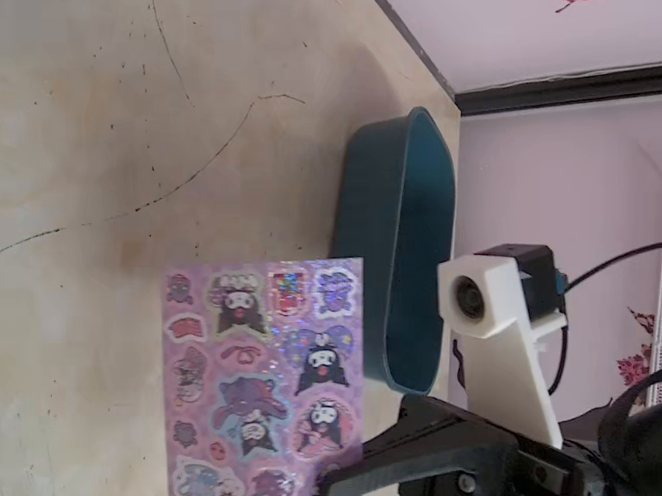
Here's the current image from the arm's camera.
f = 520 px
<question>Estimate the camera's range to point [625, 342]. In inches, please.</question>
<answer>31.2 inches.</answer>
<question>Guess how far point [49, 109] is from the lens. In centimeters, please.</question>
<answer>22.8 centimeters.</answer>
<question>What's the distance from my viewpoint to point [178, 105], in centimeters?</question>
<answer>30.0 centimeters.</answer>
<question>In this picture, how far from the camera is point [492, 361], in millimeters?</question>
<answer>252 millimeters.</answer>
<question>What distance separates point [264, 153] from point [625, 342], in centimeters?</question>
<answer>66.2 centimeters.</answer>
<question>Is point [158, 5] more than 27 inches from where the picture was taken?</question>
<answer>No.</answer>
